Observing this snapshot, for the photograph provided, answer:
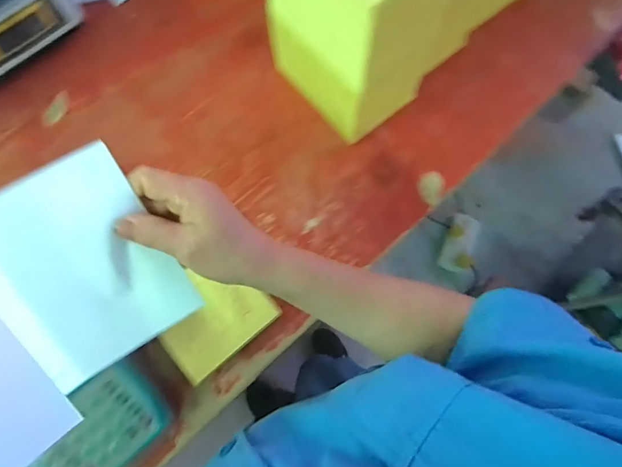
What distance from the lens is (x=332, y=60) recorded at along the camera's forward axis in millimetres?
459

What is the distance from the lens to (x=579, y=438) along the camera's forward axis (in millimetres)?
202

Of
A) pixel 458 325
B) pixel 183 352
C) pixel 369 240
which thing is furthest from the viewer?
pixel 369 240

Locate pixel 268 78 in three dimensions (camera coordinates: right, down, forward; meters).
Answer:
(-0.061, -0.214, 0.554)

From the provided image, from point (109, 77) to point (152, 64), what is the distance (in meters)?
0.063

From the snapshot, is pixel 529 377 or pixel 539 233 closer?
pixel 529 377

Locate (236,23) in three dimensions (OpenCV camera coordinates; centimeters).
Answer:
(-10.7, -29.6, 56.0)

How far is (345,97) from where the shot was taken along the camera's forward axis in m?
0.474

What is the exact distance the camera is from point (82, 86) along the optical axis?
0.543 metres

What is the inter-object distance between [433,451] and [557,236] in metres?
1.552

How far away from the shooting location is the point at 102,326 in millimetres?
311

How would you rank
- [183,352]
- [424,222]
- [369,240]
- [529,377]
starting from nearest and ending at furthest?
[529,377], [183,352], [369,240], [424,222]

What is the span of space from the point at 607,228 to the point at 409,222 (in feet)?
3.827

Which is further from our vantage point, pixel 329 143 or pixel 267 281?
pixel 329 143

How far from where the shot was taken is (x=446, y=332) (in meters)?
0.358

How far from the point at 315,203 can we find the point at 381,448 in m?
0.325

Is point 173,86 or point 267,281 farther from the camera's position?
point 173,86

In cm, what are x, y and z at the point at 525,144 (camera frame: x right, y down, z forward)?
(72.8, -30.6, 144.2)

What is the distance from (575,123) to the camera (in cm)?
146.0

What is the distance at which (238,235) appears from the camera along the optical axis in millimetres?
302

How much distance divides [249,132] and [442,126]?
260mm

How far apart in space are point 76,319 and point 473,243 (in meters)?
1.333

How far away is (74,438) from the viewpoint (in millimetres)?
373
